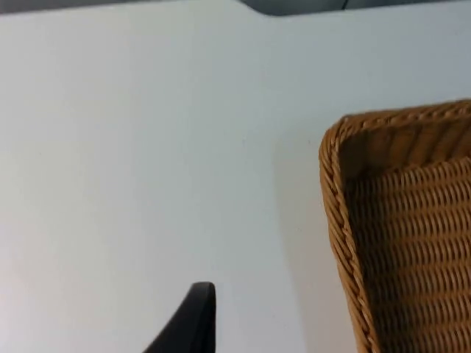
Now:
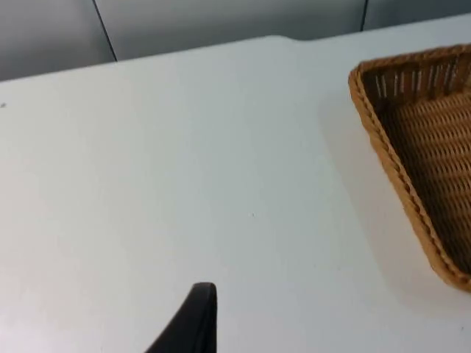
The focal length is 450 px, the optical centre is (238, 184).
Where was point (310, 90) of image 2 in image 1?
[263, 122]
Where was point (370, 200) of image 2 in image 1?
[322, 322]
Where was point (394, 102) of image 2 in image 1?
[376, 165]
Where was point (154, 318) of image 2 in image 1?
out of view
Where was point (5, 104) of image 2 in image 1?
out of view
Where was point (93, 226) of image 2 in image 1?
out of view
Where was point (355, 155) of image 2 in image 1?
[312, 246]
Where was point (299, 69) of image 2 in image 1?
[252, 79]
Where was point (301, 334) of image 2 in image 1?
out of view
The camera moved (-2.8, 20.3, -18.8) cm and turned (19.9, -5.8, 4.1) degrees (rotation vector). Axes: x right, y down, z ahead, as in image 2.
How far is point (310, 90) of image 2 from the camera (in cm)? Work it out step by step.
Match in image 1: (263, 122)
Lens distortion: small
Without the rotation = (263, 122) rotated by (-19.9, 5.8, -4.1) degrees = (311, 277)
Shift in y = 277 - 90 = 187 px
Pixels from centre = 277 - 184 = 93 px
Depth = (focal length · move down - pixels from centre · move ahead) / shift = (450 · 20.3 - 93 · (-18.8)) / 187 = (9135 - (-1748.4)) / 187 = 10883.4 / 187 = 58.2 cm
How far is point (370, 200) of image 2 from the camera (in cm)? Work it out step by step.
Match in image 1: (322, 322)
Lens distortion: small
Without the rotation = (322, 322) rotated by (-19.9, 5.8, -4.1) degrees = (411, 520)
Shift in y = 520 - 200 = 320 px
Pixels from centre = 520 - 184 = 336 px
Depth = (focal length · move down - pixels from centre · move ahead) / shift = (450 · 20.3 - 336 · (-18.8)) / 320 = (9135 - (-6316.8)) / 320 = 15451.8 / 320 = 48.3 cm
